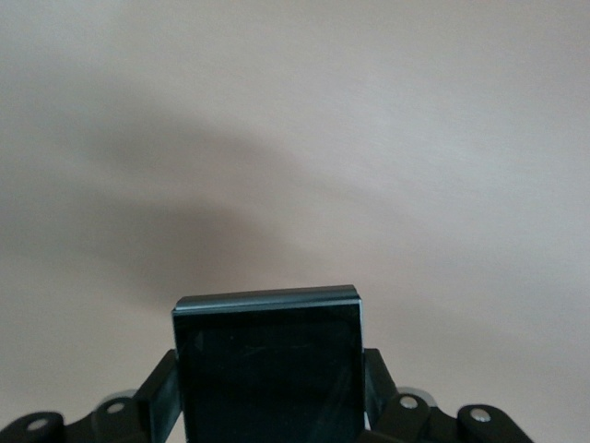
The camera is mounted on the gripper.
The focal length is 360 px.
**Give the 3D distance separating the small squarish black phone at [266, 364] and point [525, 237]. In cm, please.**
approx 27.3 cm

**Seen from the camera, which is farther off, the small squarish black phone at [266, 364] or point [142, 47]?**
point [142, 47]

**distance from point [455, 341] to point [274, 89]? In cm, please.**
It's about 27.2 cm.

**Give me the range from the camera to point [351, 177]. In cm, please.**
Somewhere near 28.2 cm.

